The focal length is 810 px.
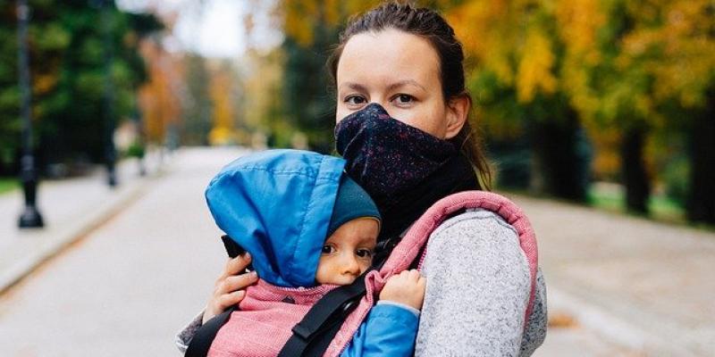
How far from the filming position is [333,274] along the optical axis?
5.26 feet

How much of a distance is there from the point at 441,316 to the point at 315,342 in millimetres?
263

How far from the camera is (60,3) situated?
32875 millimetres

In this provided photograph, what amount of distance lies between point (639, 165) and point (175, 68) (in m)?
59.1

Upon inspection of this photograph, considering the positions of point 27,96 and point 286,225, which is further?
point 27,96

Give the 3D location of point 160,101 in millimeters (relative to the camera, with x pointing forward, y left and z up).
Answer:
(61719, 14952, 5866)

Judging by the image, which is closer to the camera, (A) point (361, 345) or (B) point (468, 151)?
(A) point (361, 345)

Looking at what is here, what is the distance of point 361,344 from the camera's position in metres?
1.51

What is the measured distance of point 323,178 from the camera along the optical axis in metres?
1.56

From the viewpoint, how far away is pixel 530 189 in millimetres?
30016

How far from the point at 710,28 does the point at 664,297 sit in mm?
6084

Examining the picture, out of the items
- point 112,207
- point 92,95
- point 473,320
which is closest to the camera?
point 473,320

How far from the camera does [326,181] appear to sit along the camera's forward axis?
156 centimetres

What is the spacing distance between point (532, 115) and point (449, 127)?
22.5m

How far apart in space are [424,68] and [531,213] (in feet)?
53.9

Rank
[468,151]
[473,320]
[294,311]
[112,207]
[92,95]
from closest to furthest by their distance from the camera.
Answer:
[473,320]
[294,311]
[468,151]
[112,207]
[92,95]

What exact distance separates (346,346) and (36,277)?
30.8ft

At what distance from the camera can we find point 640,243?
12.4 metres

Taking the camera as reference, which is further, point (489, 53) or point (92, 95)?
point (92, 95)

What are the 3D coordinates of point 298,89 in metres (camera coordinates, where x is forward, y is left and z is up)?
(39.59, 2.89, 4.33)

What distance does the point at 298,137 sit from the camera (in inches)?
1427

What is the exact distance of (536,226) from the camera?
14906 mm

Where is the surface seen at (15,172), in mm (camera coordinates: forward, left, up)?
(33625, 14131, 240)
